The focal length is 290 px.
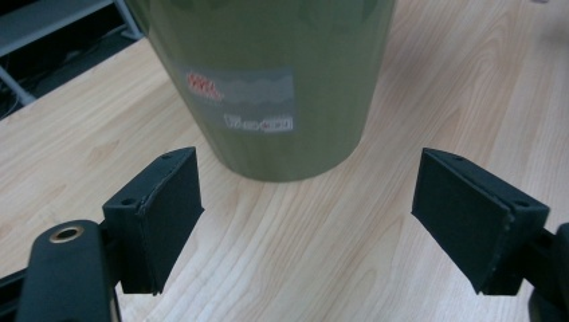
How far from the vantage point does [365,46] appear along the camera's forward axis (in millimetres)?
181

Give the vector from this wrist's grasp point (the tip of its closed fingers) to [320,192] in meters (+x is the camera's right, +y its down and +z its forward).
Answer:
(0.020, 0.025, 0.138)

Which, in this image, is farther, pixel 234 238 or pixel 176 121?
pixel 176 121

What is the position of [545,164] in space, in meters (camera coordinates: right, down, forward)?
(0.219, 0.003, 0.242)

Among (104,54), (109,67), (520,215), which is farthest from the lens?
(104,54)

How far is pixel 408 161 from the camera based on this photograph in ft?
0.852

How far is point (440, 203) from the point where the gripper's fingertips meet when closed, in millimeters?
46

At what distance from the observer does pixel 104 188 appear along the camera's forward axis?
0.915ft

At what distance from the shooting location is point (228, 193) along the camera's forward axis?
0.849ft

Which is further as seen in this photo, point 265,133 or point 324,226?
point 324,226

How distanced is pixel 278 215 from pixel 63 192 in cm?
21.5

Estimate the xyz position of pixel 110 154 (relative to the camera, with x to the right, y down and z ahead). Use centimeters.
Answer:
(-18.5, -0.7, 30.8)

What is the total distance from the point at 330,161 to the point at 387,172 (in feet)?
0.166

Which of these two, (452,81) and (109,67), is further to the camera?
(109,67)

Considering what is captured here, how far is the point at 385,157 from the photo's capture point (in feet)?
0.871

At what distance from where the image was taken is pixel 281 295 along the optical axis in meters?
0.199

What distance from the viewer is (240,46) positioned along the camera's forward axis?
0.508 ft

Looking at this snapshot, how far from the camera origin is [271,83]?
0.175 m

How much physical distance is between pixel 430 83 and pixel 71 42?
7.384 feet

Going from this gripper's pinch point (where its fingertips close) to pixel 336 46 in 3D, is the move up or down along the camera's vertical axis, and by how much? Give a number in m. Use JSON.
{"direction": "up", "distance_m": 0.068}

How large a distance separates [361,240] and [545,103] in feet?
0.793

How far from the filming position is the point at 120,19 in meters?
2.019

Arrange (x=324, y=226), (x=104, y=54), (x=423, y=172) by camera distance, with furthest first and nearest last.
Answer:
(x=104, y=54) > (x=324, y=226) > (x=423, y=172)

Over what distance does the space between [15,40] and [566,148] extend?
209.6 centimetres

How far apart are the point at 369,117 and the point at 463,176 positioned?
0.231 m

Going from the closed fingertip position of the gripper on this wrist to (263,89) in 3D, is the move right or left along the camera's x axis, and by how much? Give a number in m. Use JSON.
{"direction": "left", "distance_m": 0.023}

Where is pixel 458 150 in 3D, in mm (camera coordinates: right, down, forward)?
(157, -9, 262)
